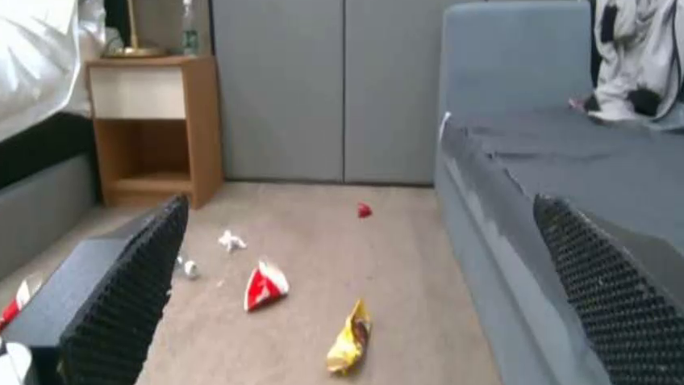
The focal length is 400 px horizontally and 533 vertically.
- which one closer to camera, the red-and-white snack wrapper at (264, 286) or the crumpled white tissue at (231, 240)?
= red-and-white snack wrapper
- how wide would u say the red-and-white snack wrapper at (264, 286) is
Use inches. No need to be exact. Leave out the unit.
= 4
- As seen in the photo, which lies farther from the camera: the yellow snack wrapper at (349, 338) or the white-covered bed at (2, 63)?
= white-covered bed
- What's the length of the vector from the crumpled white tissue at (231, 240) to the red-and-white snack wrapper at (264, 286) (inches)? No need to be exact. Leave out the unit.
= 11
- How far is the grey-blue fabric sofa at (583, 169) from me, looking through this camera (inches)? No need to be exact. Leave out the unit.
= 30
